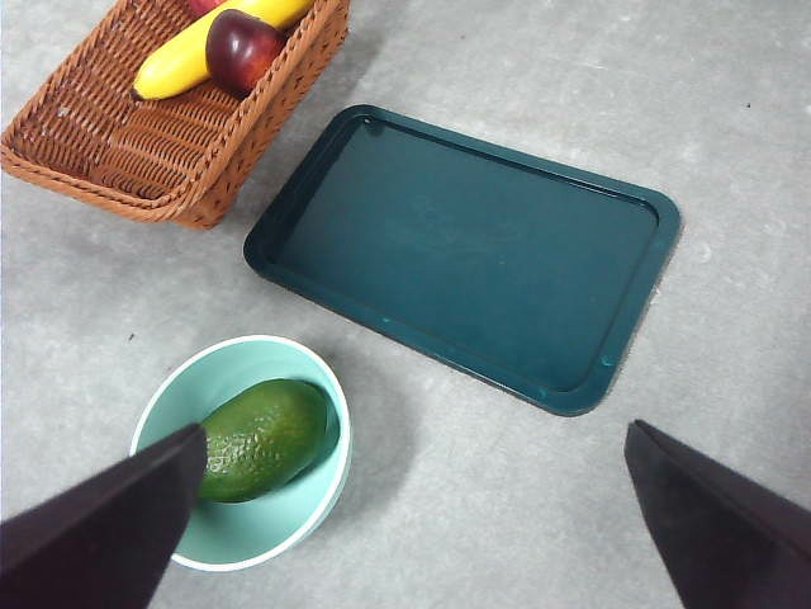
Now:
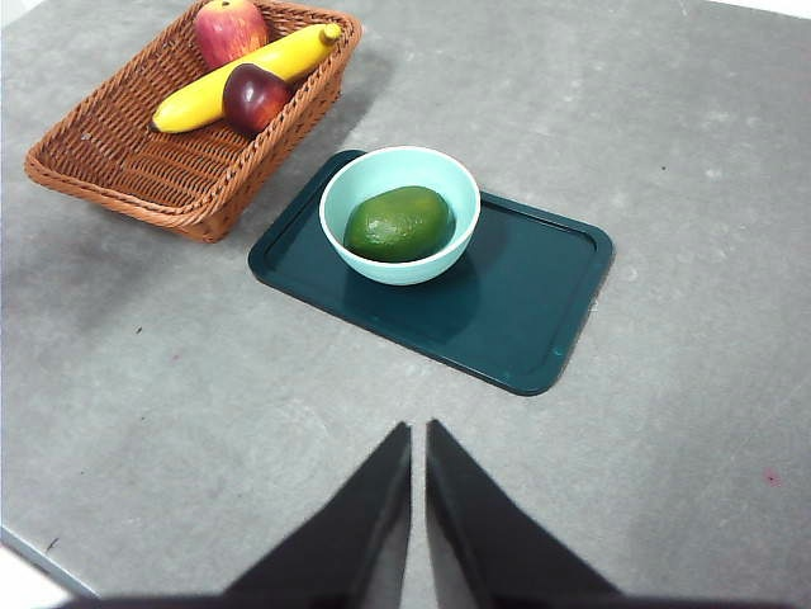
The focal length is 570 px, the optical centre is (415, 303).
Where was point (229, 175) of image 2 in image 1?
[211, 155]
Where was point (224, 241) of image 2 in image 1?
[220, 226]
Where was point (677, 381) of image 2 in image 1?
[760, 397]
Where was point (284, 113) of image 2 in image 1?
[273, 70]
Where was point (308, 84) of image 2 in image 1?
[301, 29]
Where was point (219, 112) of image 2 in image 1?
[205, 71]
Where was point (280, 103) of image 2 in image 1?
[270, 56]
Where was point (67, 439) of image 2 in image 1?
[61, 464]
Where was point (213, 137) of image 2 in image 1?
[205, 100]
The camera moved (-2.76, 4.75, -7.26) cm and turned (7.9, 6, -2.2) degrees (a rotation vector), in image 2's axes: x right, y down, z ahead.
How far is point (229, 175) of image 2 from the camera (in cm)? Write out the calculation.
In image 1: (211, 155)
Lens distortion: small
With the camera's turn undone = (211, 155) rotated by (-7.9, -6, 2.2) degrees = (152, 223)
Parallax in x = 152 − 229 = -77 px
Pixels from centre = 152 − 415 = -263 px
Depth = (focal length × move right − pixels from centre × move ahead) / parallax = (570 × (-2.76) − (-263) × (-7.26)) / (-77) = (-1573.2 − 1909.38) / (-77) = -3482.58 / (-77) = 45.2 cm
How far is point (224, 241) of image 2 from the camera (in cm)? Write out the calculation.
In image 1: (220, 226)
Lens distortion: small
With the camera's turn undone = (220, 226) rotated by (-7.9, -6, 2.2) degrees = (155, 295)
Parallax in x = 155 − 224 = -69 px
Pixels from centre = 155 − 415 = -260 px
Depth = (focal length × move right − pixels from centre × move ahead) / parallax = (570 × (-2.76) − (-260) × (-7.26)) / (-69) = (-1573.2 − 1887.6) / (-69) = -3460.8 / (-69) = 50.2 cm
